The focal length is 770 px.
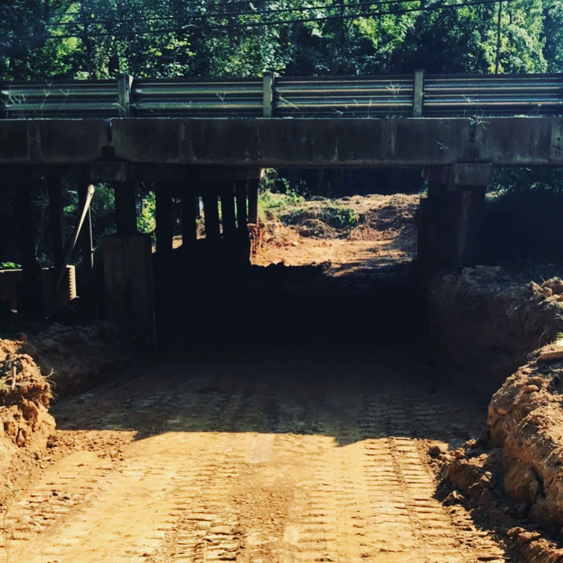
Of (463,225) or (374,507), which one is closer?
(374,507)

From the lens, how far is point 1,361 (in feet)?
31.8

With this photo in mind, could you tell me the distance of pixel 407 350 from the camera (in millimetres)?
14336

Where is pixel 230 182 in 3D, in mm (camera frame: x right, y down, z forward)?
(-1504, -2914, 22625)

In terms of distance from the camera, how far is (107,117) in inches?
523

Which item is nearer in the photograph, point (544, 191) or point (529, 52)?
point (544, 191)

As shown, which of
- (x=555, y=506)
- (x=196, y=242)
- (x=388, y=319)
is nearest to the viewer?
(x=555, y=506)

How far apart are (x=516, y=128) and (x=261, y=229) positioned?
17.5 meters

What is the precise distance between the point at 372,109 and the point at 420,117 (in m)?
0.82

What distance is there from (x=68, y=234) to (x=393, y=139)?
16647 millimetres

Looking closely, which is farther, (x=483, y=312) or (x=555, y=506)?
(x=483, y=312)

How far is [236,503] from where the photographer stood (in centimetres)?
741

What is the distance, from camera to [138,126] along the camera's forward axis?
12898 mm

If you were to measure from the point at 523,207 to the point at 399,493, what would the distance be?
12656 millimetres

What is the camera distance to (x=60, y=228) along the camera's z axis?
61.6 ft

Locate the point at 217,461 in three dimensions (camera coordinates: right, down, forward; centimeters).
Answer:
(-73, 203, 862)

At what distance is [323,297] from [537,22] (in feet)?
84.9

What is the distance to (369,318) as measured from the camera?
1702 centimetres

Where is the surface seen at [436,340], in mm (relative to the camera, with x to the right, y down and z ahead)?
(2713, 1040, 13422)

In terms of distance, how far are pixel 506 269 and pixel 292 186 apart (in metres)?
25.9

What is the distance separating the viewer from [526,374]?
8.28m

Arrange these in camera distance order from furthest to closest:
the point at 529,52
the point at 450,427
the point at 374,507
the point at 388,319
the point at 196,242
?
the point at 529,52 → the point at 196,242 → the point at 388,319 → the point at 450,427 → the point at 374,507

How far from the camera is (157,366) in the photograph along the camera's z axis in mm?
13148
